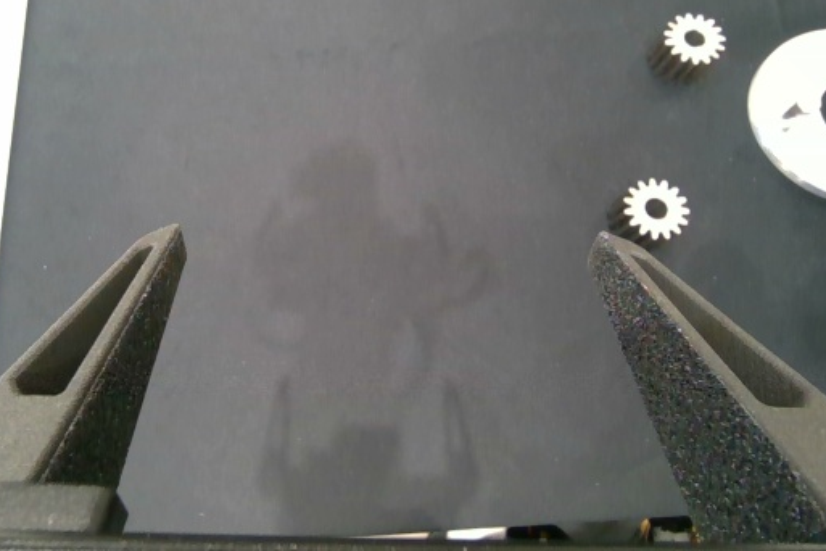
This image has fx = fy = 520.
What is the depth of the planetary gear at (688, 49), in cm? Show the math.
Real size ≈ 3.8 cm
Opposite edges: (663, 34), (710, 63)
Apparent size = √((710 − 663)² + (63 − 34)²) = 55 px
Depth = focal length × real size ÷ apparent size = 520 × 3.8 ÷ 55 = 35.9 cm
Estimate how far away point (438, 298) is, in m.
0.356
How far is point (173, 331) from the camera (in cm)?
35.6
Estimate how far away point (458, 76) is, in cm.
39.9
